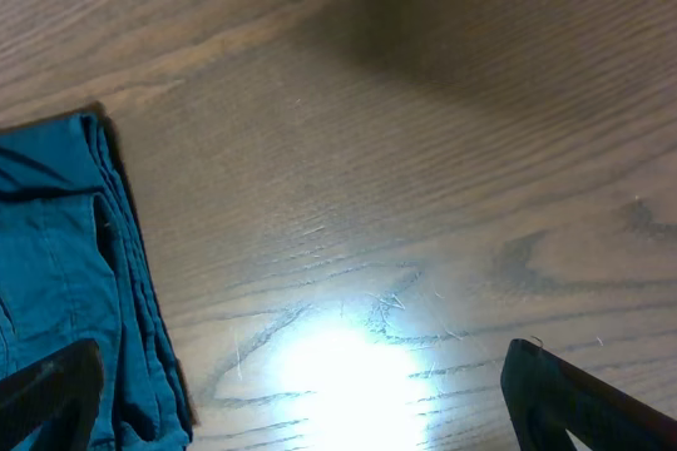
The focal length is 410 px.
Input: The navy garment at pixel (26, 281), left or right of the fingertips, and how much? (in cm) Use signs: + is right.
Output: -22.5
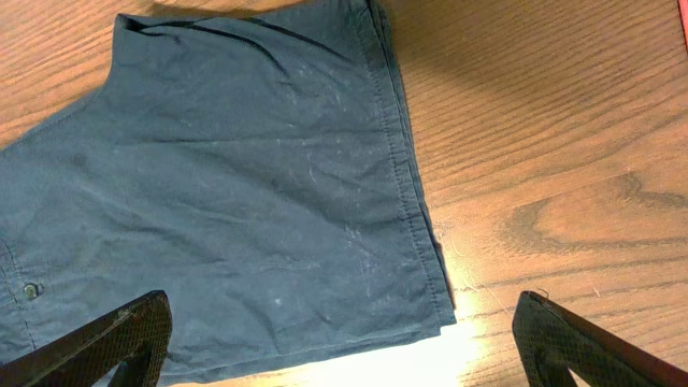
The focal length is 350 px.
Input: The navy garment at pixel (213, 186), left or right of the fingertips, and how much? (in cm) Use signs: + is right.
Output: -11.5
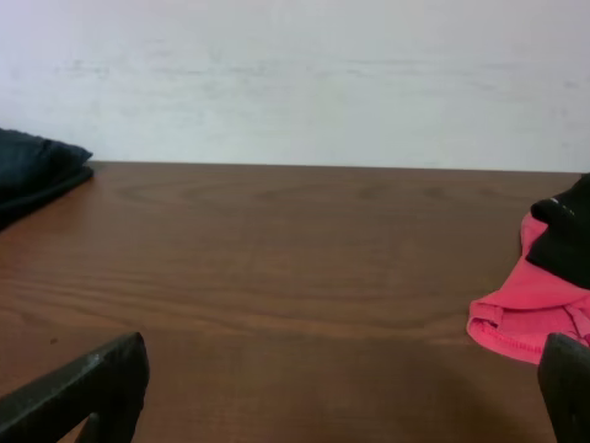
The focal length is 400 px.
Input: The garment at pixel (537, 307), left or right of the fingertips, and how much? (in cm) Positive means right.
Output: +16.3
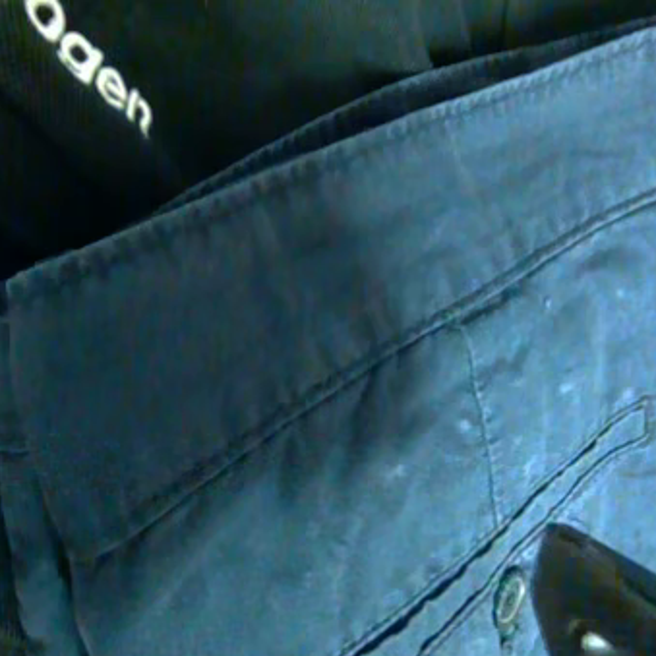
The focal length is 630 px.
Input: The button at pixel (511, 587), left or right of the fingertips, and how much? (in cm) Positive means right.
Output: +6.8
